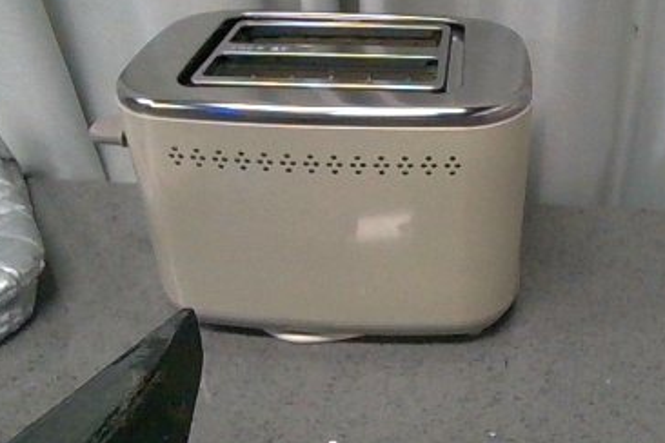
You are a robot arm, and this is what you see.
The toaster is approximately 23.6 cm in width.
